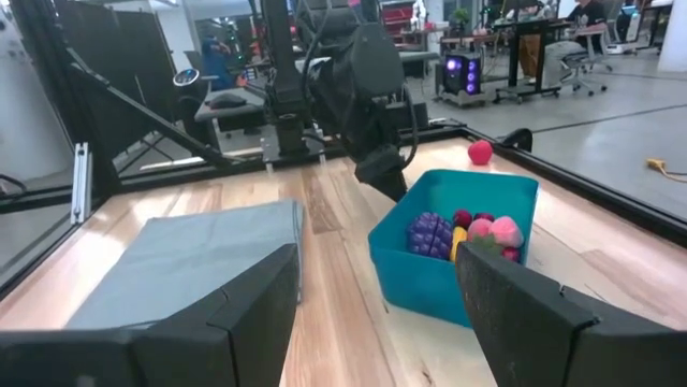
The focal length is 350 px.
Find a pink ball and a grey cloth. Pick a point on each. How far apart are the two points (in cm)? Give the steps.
Pink ball: at (507, 232), depth ≈ 34.0 cm
Grey cloth: at (189, 252), depth ≈ 43.9 cm
Offset in the image plane ≈ 35.8 cm
Depth offset = 43.9 - 34.0 = 9.9 cm
Distance = √(offset in the image plane² + depth offset²) = √(35.8² + 9.9²) = 37.1 cm
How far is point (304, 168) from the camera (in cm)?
68.9
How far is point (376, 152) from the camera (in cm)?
41.3
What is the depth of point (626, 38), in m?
4.850
